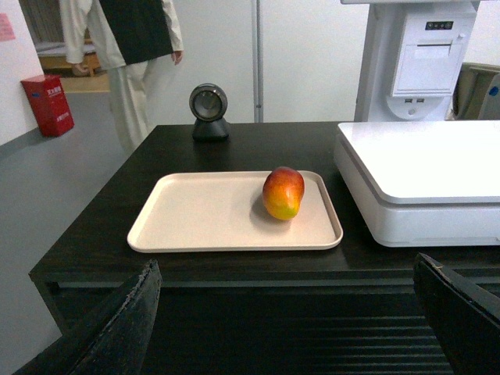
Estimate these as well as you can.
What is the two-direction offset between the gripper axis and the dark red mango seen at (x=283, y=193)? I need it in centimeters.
3.1 centimeters right, 16.0 centimeters down

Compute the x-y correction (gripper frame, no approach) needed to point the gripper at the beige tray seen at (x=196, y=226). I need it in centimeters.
9.7 centimeters left, 21.4 centimeters down

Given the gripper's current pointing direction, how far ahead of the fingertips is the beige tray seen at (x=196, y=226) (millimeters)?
308 millimeters

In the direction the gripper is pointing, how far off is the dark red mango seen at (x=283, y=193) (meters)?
0.316 meters

